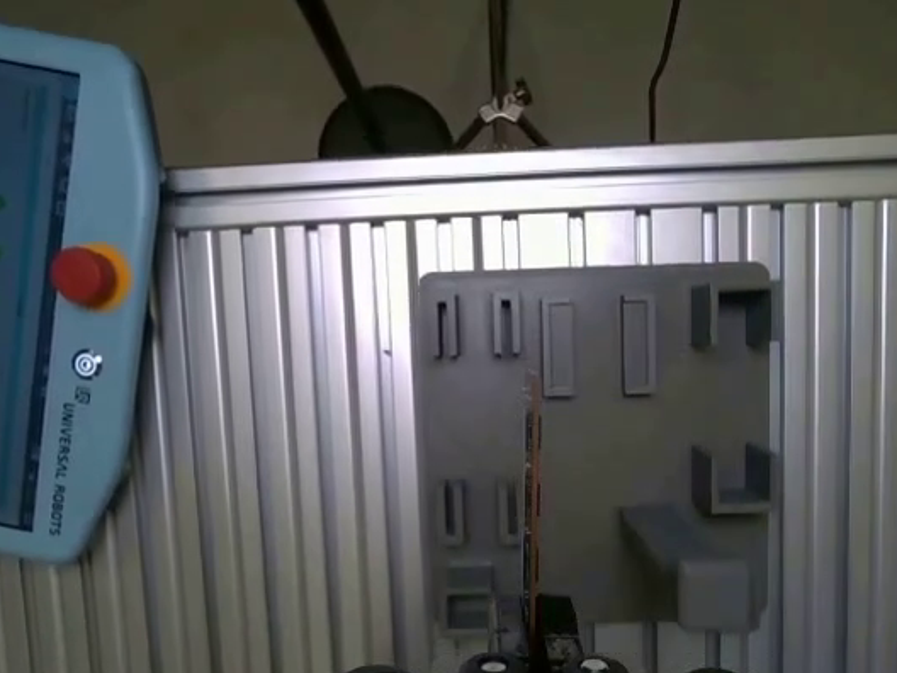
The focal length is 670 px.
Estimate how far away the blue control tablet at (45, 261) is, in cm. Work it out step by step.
Physical size ≈ 29.0 cm
Endpoints: (45, 34), (45, 558)
Size in pixels = 558 − 34 = 524 px
Depth = focal length × physical size ÷ size in pixels = 670 × 29.0 ÷ 524 = 37.1 cm
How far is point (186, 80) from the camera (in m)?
1.255
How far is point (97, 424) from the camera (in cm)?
37.9
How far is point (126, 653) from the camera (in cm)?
43.4
